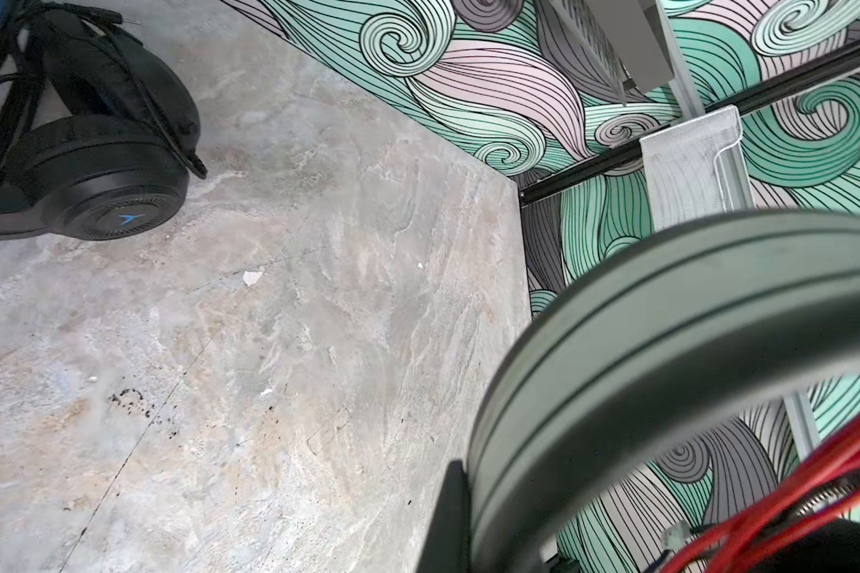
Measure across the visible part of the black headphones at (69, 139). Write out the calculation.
True span ≈ 16.4 cm
Edges: (69, 235), (70, 4)
Apparent span = √((70 − 69)² + (235 − 4)²) = 231 px
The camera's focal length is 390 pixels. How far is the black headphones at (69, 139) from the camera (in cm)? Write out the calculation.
Depth = focal length × true span ÷ apparent span = 390 × 16.4 ÷ 231 = 27.7 cm
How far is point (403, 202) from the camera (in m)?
0.614
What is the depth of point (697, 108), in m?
0.691
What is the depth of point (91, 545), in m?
0.283
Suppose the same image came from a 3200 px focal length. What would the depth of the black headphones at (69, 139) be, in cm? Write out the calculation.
Depth = focal length × true span ÷ apparent span = 3200 × 16.4 ÷ 231 = 227.2 cm
